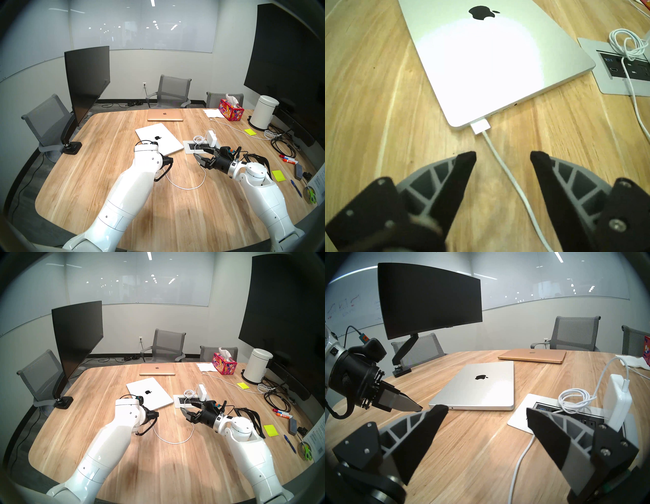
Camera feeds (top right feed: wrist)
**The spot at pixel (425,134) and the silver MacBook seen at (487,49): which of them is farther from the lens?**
silver MacBook seen at (487,49)

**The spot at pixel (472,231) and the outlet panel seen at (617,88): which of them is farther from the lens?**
outlet panel seen at (617,88)

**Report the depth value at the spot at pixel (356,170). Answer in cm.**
15.1

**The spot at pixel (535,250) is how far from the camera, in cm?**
13.9

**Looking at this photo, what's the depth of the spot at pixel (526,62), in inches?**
7.9

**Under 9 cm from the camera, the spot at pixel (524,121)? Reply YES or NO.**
NO

